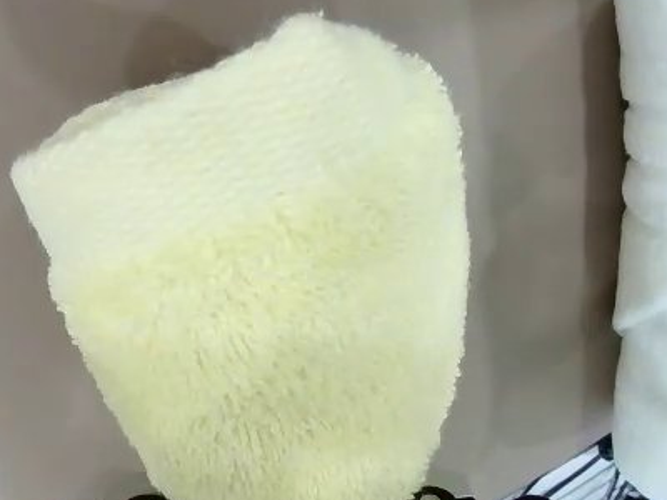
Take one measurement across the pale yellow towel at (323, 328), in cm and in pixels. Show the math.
Physical size ≈ 6.9 cm
Endpoints: (118, 420), (469, 263)
Size in pixels = √((469 - 118)² + (420 - 263)²) = 385 px
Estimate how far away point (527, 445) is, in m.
0.246
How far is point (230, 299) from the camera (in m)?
0.091
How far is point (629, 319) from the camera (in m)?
0.197
